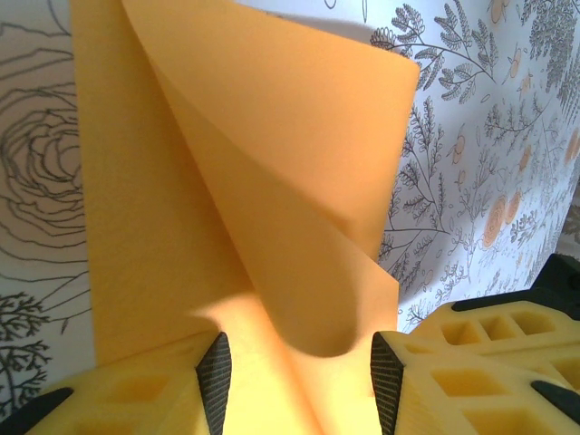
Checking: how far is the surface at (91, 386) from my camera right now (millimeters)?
64 millimeters.
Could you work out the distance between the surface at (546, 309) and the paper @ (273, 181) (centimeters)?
10.6 centimeters.
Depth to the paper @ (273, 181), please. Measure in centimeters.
8.9 centimeters.
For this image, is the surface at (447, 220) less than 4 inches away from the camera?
No.
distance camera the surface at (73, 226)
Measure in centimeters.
6.2 centimeters.
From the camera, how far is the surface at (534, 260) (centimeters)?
41.1 centimeters.
